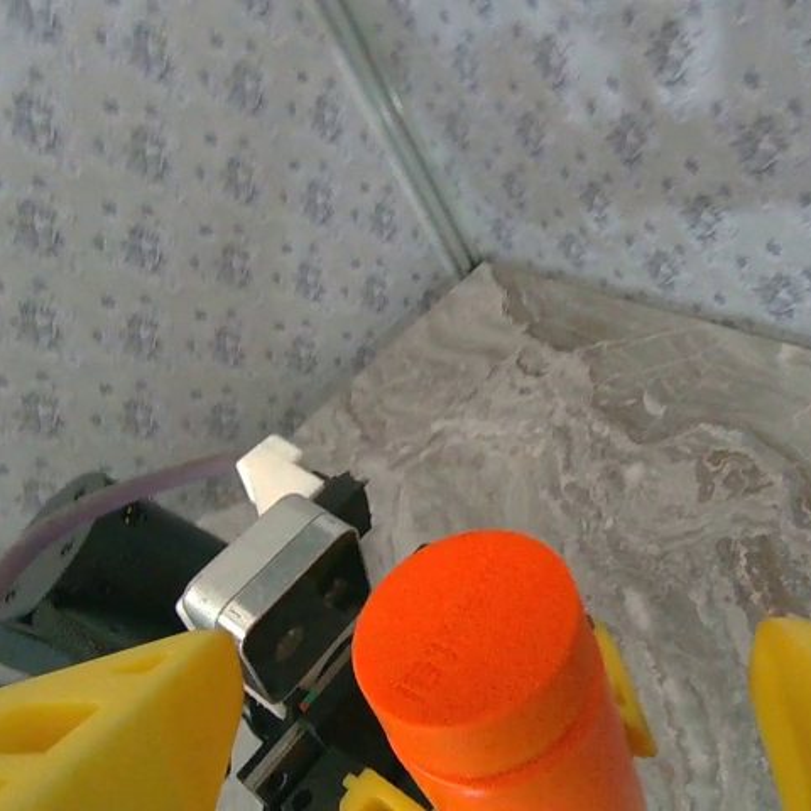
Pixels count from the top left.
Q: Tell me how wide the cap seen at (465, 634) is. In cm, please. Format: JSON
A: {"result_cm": 4.4}
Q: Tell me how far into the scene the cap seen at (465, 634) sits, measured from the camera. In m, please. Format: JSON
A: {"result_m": 0.129}
